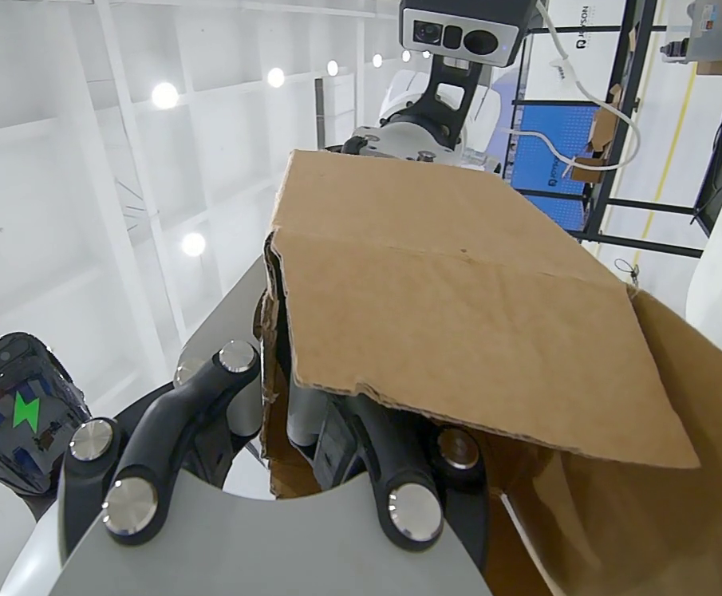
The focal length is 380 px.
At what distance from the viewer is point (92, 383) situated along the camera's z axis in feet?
10.52

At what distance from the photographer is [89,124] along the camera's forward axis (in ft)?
8.36

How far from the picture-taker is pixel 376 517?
64 mm

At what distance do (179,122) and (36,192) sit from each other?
4.539ft

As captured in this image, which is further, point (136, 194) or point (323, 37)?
point (323, 37)

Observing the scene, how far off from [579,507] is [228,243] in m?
4.28

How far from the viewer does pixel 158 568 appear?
5.1 centimetres

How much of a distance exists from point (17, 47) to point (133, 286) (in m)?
2.06

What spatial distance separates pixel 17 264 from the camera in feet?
8.16

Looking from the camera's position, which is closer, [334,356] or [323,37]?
[334,356]

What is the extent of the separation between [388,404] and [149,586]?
0.04 meters

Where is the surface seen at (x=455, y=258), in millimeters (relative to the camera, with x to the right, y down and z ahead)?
(20, -8, 90)

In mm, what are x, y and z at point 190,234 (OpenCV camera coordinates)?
(-1778, -600, 3613)

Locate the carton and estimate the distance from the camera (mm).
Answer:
(455, 315), 82 mm

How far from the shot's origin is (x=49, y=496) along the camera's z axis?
0.44 metres

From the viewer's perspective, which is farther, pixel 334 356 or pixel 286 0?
pixel 286 0

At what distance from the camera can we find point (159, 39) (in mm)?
2889

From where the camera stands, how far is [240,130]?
12.494 ft
